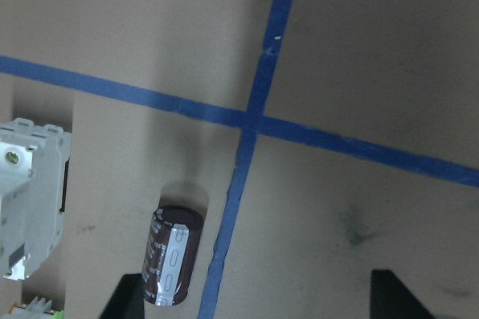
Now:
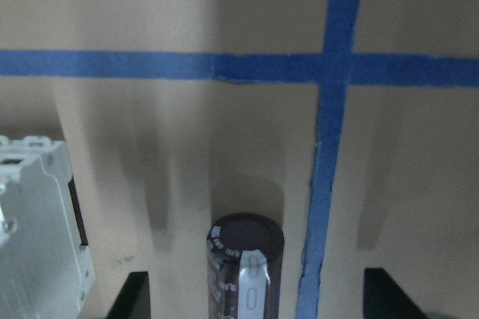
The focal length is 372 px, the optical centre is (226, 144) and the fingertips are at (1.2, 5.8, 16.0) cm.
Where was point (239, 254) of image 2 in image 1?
[172, 224]
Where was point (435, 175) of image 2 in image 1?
[303, 201]
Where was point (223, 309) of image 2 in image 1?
[153, 263]
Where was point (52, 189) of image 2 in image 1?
[57, 161]
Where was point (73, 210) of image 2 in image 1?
[63, 182]
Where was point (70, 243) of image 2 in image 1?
[55, 205]
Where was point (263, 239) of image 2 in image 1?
[189, 220]
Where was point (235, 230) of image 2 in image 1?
[173, 213]
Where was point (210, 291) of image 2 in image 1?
[146, 253]
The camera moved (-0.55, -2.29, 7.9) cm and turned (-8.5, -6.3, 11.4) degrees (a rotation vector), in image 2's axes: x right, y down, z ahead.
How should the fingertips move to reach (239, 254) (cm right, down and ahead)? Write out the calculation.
In image 1: (172, 224)
Lens distortion: small
With the camera's turn undone = (172, 224) rotated by (8.5, 6.3, -11.4) degrees = (225, 172)
Parallax in y = 172 - 254 = -82 px
Pixels from centre = 172 - 144 = 28 px
Depth = (focal length · move down - pixels from centre · move ahead) / parallax = (372 · (-2.29) - 28 · 7.9) / (-82) = (-851.88 - 221.2) / (-82) = -1073.08 / (-82) = 13.1 cm
Right of the camera = (x - centre x) · depth / focal length = (239 - 226) · 13.1 / 372 = 0.5 cm
Down from the camera = (y - centre y) · depth / focal length = (254 - 144) · 13.1 / 372 = 3.9 cm
From the fingertips = (right, down, depth) - fingertips = (0.5, 3.9, 13.1) - (1.2, 5.8, 16.0) = (-0.7, -1.9, -2.9) cm
Between the fingers? no
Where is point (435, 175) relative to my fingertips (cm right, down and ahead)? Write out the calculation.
In image 1: (303, 201)
Lens distortion: small
With the camera's turn undone = (303, 201) rotated by (8.5, 6.3, -11.4) degrees = (350, 126)
Parallax in x = 350 - 435 = -85 px
Pixels from centre = 350 - 226 = 124 px
Depth = (focal length · move right - pixels from centre · move ahead) / parallax = (372 · (-0.55) - 124 · 7.9) / (-85) = (-204.6 - 979.6) / (-85) = -1184.2 / (-85) = 13.9 cm
Right of the camera = (x - centre x) · depth / focal length = (435 - 226) · 13.9 / 372 = 7.8 cm
Down from the camera = (y - centre y) · depth / focal length = (175 - 144) · 13.9 / 372 = 1.2 cm
From the fingertips = (right, down, depth) - fingertips = (7.8, 1.2, 13.9) - (1.2, 5.8, 16.0) = (6.6, -4.6, -2.1) cm
Between the fingers? no
